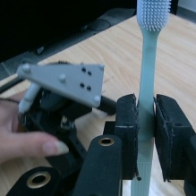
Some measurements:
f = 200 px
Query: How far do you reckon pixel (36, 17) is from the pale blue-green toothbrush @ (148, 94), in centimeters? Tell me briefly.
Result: I get 151.3 cm.
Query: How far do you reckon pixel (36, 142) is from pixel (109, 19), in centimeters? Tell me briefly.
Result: I get 192.7 cm.
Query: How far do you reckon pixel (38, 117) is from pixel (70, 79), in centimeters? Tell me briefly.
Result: I get 5.7 cm.
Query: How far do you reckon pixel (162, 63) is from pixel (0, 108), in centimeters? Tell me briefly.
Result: I get 28.4 cm.
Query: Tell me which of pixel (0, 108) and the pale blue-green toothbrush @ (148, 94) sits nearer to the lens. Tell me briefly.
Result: The pale blue-green toothbrush @ (148, 94) is in front.
